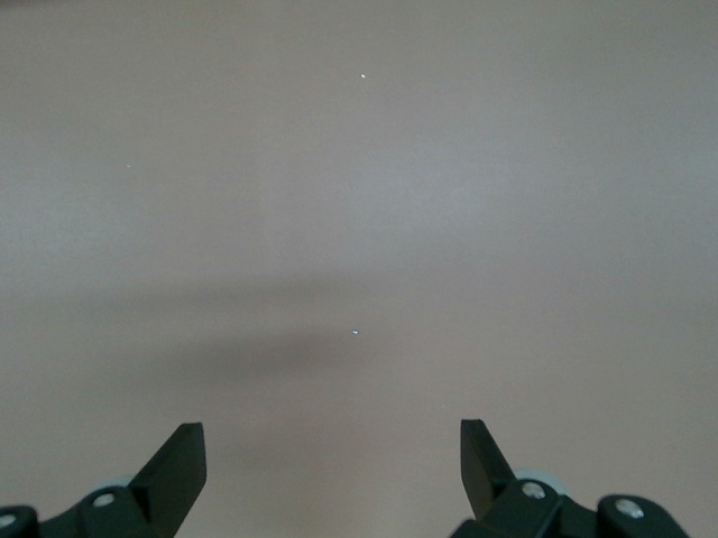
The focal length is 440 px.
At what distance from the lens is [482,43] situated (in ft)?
1.873

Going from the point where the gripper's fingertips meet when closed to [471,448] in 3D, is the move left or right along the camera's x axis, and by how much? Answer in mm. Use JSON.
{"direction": "right", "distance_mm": 45}

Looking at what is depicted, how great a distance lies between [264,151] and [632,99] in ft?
1.641

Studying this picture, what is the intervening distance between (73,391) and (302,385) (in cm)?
32.9

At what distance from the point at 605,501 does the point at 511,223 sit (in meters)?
0.532

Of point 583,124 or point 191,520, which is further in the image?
point 191,520

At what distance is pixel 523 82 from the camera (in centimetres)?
57.6

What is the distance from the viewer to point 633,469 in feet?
2.063

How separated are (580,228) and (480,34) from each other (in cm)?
29.4

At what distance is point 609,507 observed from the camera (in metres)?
0.097

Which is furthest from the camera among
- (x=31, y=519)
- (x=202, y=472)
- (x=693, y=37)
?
(x=693, y=37)

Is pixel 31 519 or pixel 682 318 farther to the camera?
pixel 682 318

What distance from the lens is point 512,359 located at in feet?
2.012

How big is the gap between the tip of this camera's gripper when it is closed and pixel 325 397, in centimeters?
47.2

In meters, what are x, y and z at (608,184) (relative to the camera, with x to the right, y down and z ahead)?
(0.337, -0.118, 0.589)

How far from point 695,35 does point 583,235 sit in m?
0.296

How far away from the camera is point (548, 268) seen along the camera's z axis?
0.601 meters

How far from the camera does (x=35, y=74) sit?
22.62 inches

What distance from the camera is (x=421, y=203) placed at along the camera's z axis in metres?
0.592

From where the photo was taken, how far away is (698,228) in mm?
594

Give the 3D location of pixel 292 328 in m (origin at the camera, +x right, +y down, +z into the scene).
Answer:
(-0.098, 0.082, 0.609)

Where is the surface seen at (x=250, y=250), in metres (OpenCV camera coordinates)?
(-0.153, -0.028, 0.598)

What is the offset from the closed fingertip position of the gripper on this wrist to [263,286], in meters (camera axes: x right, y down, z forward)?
(-0.126, -0.038, 0.439)

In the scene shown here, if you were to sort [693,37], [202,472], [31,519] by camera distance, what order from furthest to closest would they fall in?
[693,37] > [202,472] > [31,519]

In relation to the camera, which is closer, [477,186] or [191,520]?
[477,186]

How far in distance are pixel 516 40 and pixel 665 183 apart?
281mm

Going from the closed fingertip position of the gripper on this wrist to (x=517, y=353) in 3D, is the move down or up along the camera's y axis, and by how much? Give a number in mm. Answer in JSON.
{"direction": "down", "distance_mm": 58}
